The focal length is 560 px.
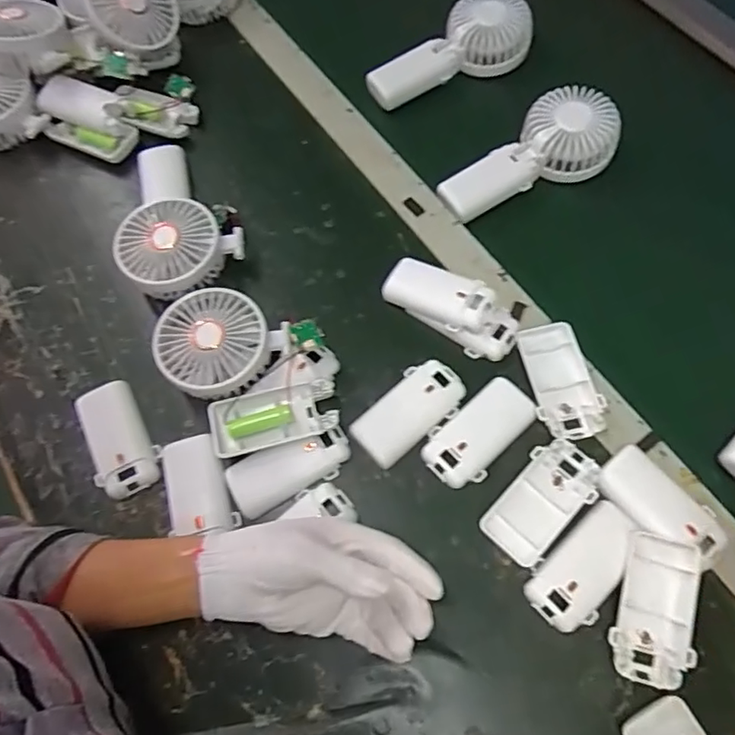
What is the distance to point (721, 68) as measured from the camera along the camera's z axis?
0.640m

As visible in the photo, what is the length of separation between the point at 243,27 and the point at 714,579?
28.53 inches

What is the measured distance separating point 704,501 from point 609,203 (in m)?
0.310

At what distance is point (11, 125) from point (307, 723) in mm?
621

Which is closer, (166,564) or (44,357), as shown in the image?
(166,564)

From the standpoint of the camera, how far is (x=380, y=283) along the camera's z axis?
0.496 metres

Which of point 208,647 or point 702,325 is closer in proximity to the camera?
point 208,647

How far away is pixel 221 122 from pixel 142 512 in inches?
16.34

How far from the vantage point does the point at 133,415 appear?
0.472 meters

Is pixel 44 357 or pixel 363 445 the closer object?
pixel 363 445

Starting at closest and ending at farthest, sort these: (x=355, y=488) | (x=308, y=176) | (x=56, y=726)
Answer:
(x=56, y=726)
(x=355, y=488)
(x=308, y=176)

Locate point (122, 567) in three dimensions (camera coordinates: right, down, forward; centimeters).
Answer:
(-16.1, 13.1, 37.0)

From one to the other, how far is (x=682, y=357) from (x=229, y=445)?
18.32 inches

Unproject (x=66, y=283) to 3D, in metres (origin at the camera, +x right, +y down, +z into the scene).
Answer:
(-0.281, -0.078, 0.527)

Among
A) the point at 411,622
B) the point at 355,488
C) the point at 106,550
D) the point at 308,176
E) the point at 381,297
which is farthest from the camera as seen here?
the point at 308,176

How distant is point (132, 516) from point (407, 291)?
0.285 meters

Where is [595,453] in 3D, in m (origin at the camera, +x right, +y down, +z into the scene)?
(0.177, 0.067, 0.440)

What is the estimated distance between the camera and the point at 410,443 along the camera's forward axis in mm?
446

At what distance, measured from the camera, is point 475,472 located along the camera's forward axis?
431 mm

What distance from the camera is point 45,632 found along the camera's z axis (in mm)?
305

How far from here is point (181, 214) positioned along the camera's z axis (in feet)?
1.625

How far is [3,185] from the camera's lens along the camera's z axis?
23.09 inches

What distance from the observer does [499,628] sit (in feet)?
1.306
